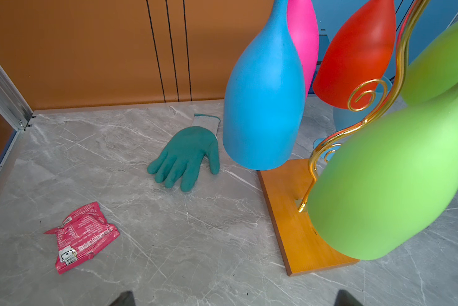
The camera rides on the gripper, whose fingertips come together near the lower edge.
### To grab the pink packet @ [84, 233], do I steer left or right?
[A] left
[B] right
A

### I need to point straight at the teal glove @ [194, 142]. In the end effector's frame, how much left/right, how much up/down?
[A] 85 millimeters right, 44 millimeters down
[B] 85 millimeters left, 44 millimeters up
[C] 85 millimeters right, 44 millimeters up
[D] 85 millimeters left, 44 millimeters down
D

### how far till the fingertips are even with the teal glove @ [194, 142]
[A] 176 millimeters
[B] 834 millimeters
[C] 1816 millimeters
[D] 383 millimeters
D

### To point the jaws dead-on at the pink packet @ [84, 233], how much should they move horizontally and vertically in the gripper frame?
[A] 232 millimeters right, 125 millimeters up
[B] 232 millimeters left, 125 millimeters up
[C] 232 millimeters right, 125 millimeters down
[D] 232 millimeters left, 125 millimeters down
D

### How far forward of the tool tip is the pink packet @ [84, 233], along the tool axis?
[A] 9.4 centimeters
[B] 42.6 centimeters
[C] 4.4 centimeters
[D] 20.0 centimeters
D

